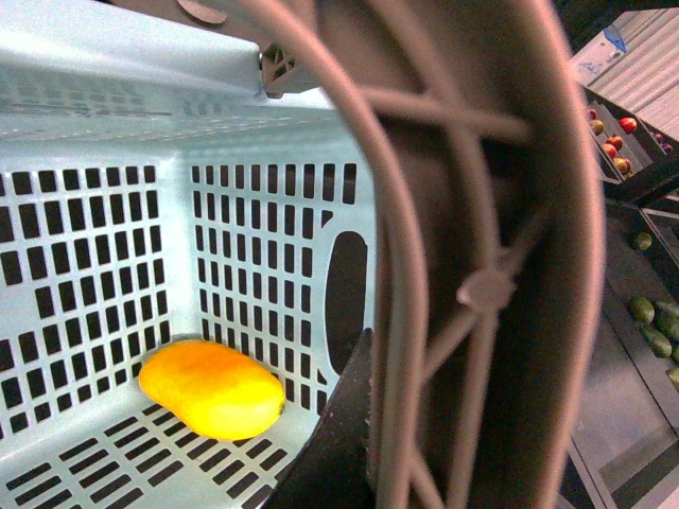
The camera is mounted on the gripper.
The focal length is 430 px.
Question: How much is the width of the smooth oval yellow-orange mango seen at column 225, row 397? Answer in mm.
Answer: I'd put it at 61 mm.

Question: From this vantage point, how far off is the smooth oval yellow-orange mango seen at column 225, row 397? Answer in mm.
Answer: I'd estimate 286 mm.

